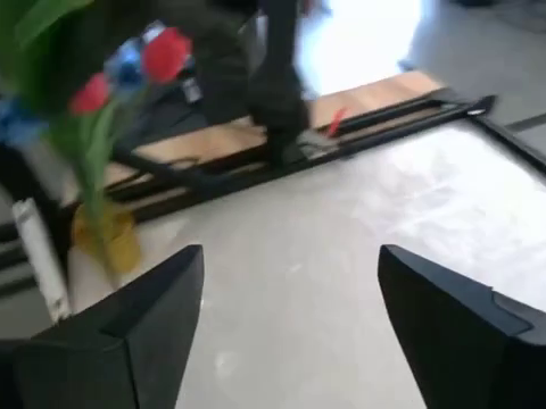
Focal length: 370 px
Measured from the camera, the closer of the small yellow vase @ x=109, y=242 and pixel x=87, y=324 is pixel x=87, y=324.
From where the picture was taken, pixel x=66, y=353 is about 4.2 cm away.
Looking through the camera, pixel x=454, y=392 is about 7.5 cm away.
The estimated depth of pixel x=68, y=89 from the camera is 16.1 cm.
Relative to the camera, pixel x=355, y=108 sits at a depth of 72.2 cm.
